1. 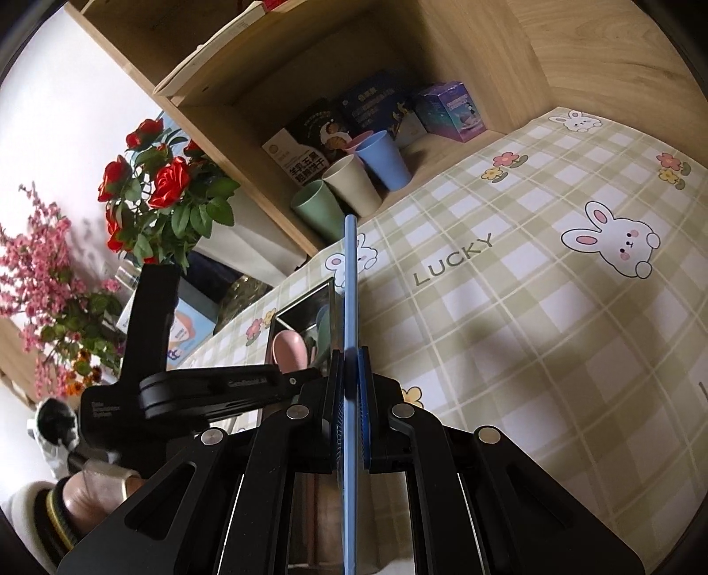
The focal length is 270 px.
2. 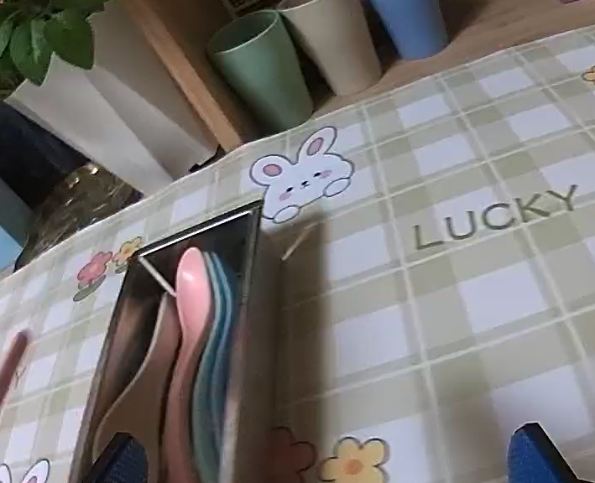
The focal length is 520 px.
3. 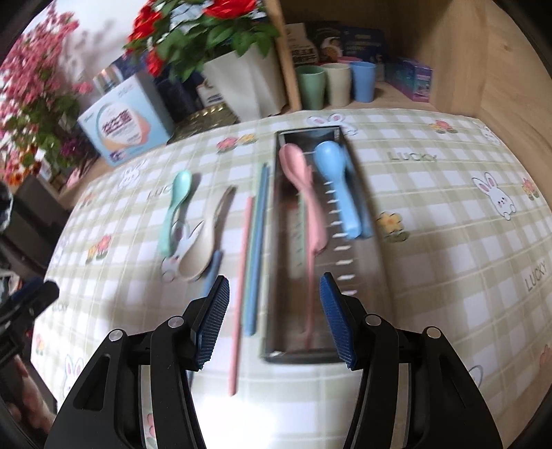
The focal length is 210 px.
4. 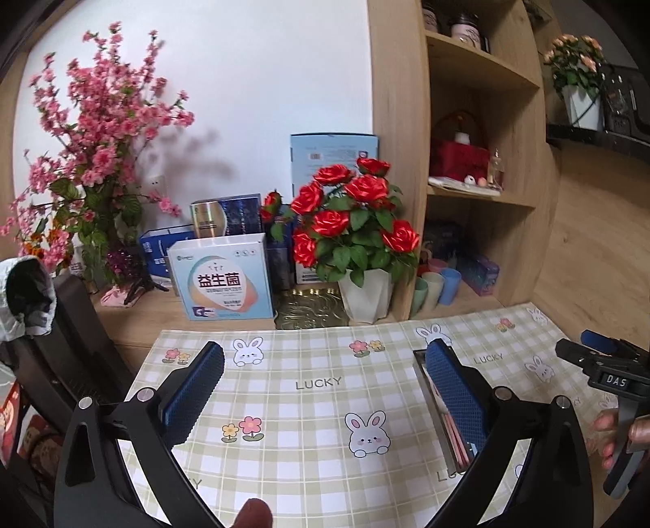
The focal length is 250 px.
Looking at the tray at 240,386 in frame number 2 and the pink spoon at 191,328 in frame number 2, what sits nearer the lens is the tray.
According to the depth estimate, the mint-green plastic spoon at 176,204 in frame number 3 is 11.2 inches from the camera.
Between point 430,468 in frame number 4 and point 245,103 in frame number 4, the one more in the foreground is point 430,468 in frame number 4.
